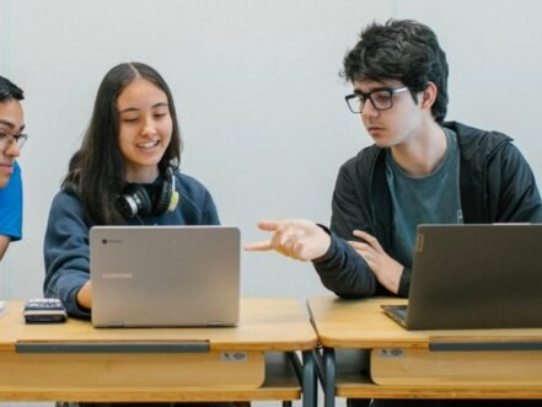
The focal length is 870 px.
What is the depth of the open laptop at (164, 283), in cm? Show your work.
Edge pixels: (89, 276), (240, 276)
True size ≈ 32.2 cm
Size in pixels = 240 - 89 = 151 px
Distance from the camera = focal length * true size / size in pixels = 870 * 32.2 / 151 = 185.5 cm
